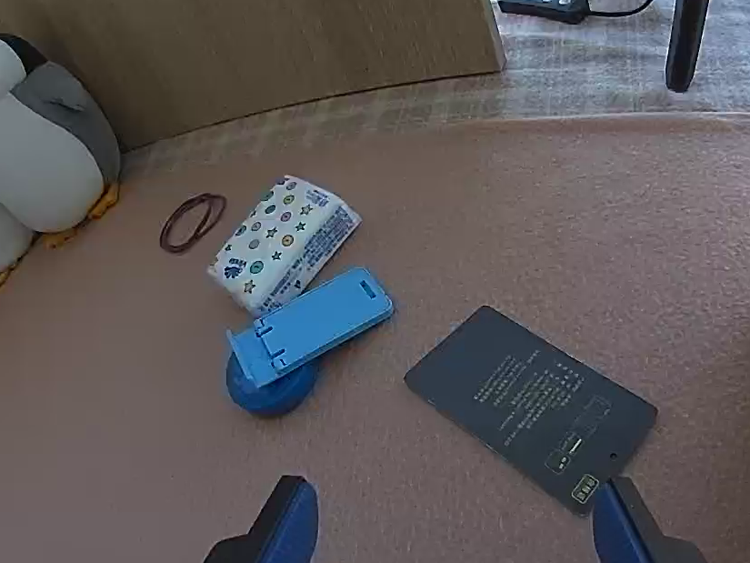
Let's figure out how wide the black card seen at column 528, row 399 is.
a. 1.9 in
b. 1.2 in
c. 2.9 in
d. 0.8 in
a
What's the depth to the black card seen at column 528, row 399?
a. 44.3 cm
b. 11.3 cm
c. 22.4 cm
c
